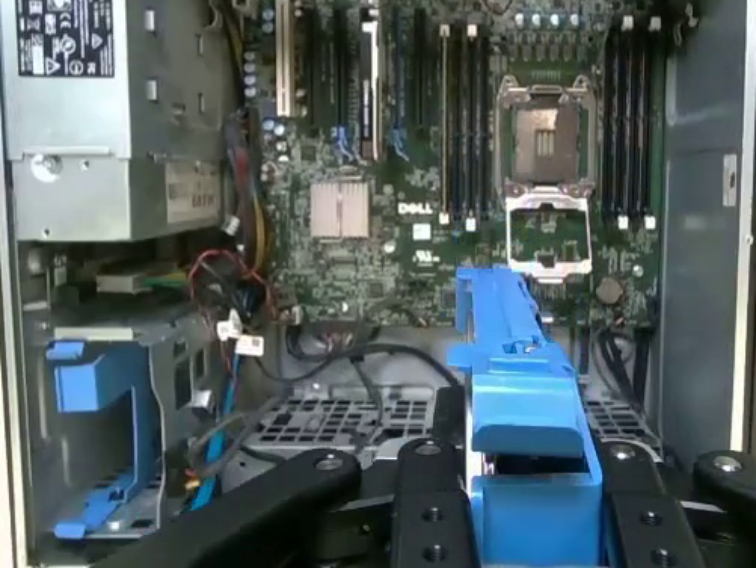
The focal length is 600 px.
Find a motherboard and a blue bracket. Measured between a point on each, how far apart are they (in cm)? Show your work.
Motherboard: at (454, 100), depth ≈ 46.1 cm
Blue bracket: at (533, 518), depth ≈ 10.0 cm
Gap across the image ≈ 14.8 cm
Depth gap = 46.1 - 10.0 = 36.1 cm
Distance = sqrt(gap across the image^2 + depth gap^2) = sqrt(14.8^2 + 36.1^2) = 39.0 cm
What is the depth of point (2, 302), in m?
0.329
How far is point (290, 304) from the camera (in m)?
0.480
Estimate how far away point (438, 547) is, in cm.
8.4
